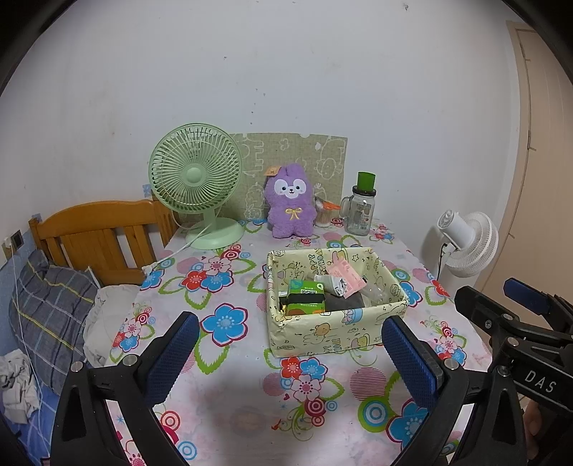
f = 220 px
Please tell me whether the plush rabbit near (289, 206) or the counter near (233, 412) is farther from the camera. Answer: The plush rabbit
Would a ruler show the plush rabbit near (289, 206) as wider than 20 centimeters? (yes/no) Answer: No
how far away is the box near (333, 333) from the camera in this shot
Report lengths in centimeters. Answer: 27.1 centimeters
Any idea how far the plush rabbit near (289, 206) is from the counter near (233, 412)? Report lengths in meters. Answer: 0.506 meters
